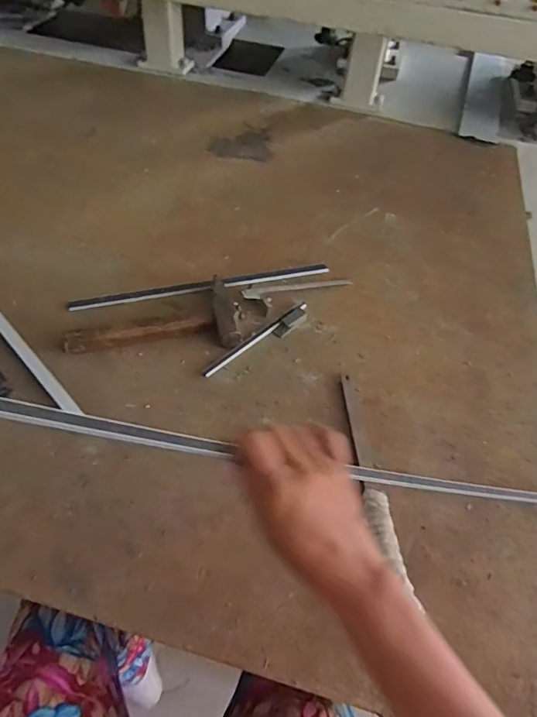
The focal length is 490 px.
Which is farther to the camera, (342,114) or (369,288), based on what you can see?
(342,114)

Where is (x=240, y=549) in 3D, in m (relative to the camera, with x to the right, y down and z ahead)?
(-0.029, 0.198, 0.507)

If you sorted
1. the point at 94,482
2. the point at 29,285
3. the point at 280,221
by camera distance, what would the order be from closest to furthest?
1. the point at 94,482
2. the point at 29,285
3. the point at 280,221

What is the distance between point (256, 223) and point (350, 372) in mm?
353

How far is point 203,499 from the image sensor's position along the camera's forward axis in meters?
0.55

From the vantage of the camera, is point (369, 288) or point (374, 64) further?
point (374, 64)

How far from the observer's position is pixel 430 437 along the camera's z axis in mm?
628

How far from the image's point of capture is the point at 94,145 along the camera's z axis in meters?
0.97

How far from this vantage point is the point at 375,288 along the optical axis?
79.3 centimetres

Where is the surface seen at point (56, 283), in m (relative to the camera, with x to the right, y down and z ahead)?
(-0.318, -0.112, 0.733)

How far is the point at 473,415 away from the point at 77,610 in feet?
1.71

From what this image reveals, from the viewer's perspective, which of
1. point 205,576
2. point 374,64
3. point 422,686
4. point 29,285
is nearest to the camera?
point 422,686

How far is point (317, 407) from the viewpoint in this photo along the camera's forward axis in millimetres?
647

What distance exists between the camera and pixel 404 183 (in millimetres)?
1014

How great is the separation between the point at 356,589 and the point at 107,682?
33.5 cm

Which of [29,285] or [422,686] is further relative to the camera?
[29,285]

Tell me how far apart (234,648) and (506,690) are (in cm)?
26.2

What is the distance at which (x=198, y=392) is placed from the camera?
25.43 inches

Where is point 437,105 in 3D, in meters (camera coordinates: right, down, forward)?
(0.430, -0.643, 1.241)

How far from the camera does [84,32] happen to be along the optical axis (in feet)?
4.67

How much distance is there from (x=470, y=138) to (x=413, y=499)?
90.6cm

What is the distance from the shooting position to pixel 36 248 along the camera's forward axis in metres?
0.78

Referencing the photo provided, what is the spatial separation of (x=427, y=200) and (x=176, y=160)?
51.4cm
